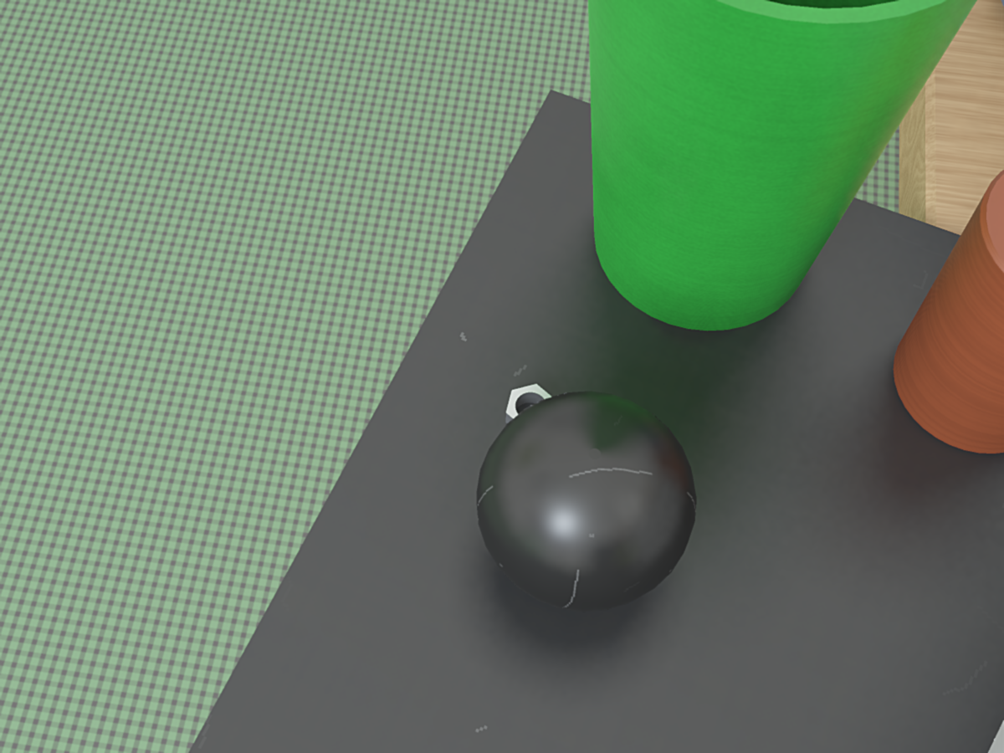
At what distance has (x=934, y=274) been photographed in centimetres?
31.6

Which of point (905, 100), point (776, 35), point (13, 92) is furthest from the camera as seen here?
point (13, 92)

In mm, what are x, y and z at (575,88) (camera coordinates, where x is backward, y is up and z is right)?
(-1118, 238, 61)

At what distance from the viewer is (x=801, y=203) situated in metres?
0.257

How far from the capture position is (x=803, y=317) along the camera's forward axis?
0.310 metres

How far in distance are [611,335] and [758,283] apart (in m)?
0.037

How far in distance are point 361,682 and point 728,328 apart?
0.114 metres

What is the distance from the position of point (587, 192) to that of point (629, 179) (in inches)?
2.30

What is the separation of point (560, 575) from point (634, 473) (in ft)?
0.076

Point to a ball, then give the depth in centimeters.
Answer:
(586, 501), 24.3 centimeters

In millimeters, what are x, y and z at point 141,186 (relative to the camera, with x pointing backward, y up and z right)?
(-1061, 149, -283)

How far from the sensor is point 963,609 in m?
0.278

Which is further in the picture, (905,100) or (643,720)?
(643,720)

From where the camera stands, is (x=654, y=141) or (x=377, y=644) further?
(x=377, y=644)

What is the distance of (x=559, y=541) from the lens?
0.244m

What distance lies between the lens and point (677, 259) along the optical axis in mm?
281

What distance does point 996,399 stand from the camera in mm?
274

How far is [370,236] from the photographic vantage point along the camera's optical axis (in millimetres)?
1043
